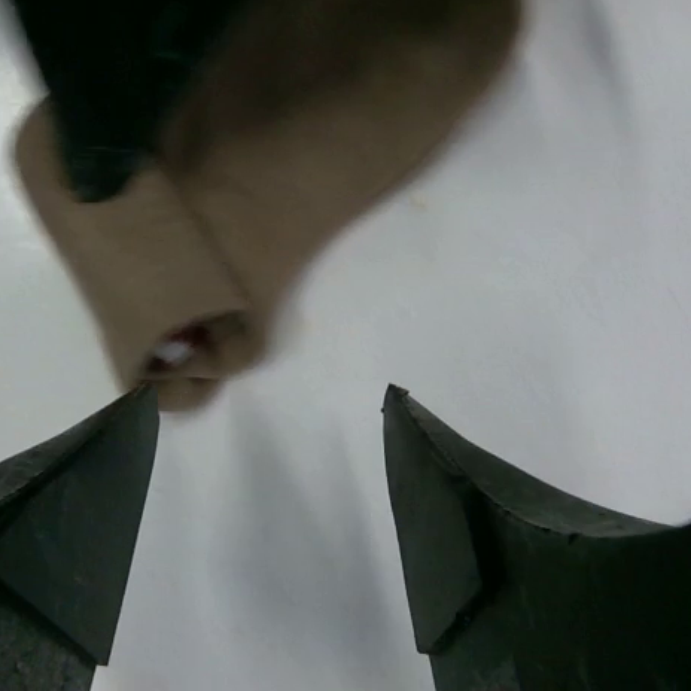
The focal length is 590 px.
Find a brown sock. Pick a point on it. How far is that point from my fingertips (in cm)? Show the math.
Where the fingertips would meet: at (268, 403), depth ≈ 14.9 cm
Brown sock: at (338, 84), depth ≈ 20.3 cm
Forward = object depth − fingertip depth = 20.3 − 14.9 = 5.4 cm
Right of the fingertips ≈ 2.3 cm
Down from the fingertips ≈ -10.4 cm
Straight-line distance = √(forward² + right² + down²) = √(5.4² + 2.3² + (-10.4)²) = 11.9 cm
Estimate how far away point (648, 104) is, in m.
0.213
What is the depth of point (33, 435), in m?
0.210
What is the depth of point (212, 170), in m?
0.203
